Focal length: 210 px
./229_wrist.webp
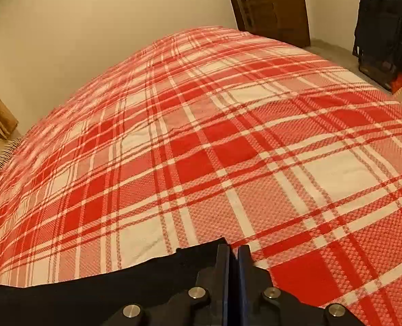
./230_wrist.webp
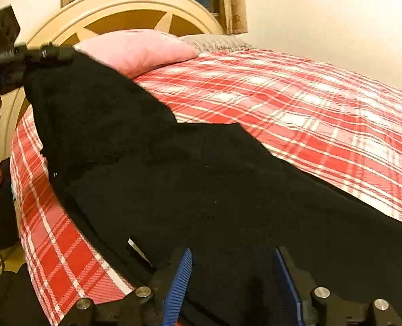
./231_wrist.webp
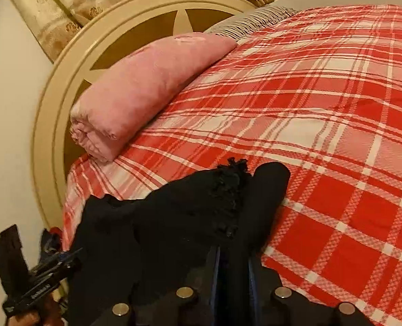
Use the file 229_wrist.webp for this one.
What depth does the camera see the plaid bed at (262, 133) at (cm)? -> Approximately 19.9 centimeters
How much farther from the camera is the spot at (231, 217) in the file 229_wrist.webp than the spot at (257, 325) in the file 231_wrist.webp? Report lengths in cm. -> 9.1 centimeters
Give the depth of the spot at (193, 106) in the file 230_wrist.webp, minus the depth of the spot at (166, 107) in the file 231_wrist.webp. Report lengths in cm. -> -16.8 centimeters
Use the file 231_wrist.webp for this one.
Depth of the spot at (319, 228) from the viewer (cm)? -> Approximately 12.0 centimeters
